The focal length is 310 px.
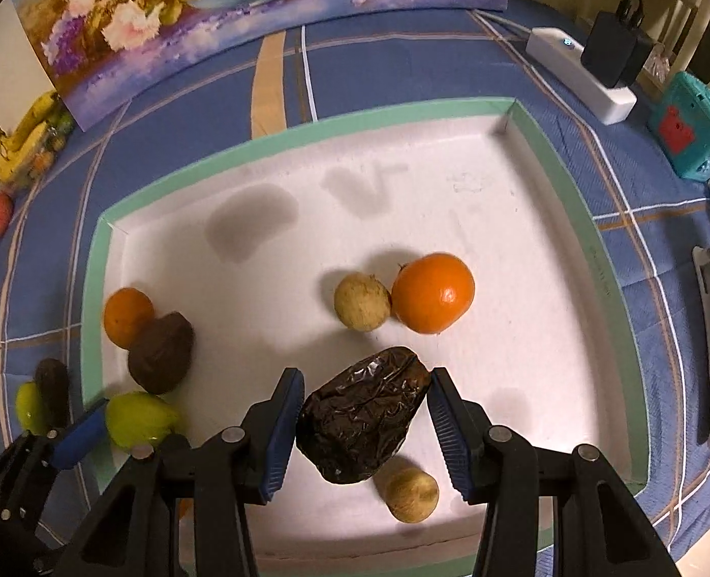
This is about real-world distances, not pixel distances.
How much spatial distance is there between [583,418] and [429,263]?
11.6cm

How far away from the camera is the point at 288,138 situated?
0.160 m

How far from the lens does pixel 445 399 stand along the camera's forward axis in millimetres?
93

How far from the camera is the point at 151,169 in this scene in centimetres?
20.3

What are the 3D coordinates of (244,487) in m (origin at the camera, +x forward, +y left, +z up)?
(0.062, 0.028, -0.049)

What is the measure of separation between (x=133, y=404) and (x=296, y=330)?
93 millimetres

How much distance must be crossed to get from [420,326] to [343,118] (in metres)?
0.119

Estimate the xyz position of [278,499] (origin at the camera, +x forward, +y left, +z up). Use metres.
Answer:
(0.126, 0.039, -0.105)

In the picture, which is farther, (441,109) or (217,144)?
(217,144)

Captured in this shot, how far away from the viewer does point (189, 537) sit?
121mm

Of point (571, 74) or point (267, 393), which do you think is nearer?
point (267, 393)

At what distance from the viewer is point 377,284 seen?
0.130 m

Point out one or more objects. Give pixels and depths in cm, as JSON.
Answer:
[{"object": "wrinkled dark fruit", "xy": [363, 427], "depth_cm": 9.2}, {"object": "small tan fruit", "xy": [411, 495], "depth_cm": 10.4}]

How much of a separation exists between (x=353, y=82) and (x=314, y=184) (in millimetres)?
99

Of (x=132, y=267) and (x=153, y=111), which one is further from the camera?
(x=153, y=111)

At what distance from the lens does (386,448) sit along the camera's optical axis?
9.2cm

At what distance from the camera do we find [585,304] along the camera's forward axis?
0.431ft

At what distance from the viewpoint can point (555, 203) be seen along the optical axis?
0.467 ft
